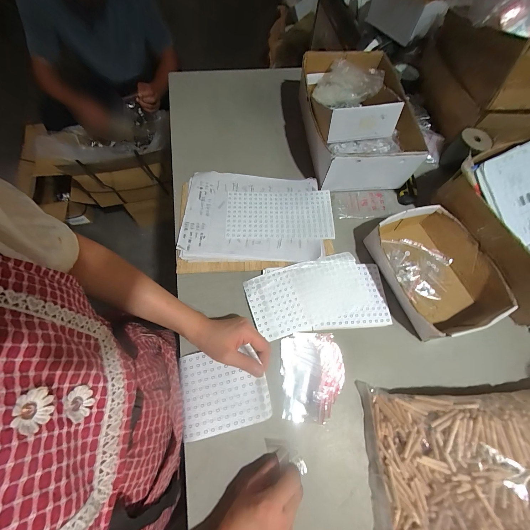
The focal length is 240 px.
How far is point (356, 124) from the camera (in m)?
0.503
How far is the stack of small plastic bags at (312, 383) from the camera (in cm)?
41.3
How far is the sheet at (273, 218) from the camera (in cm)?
53.2
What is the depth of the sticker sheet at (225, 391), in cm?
38.3
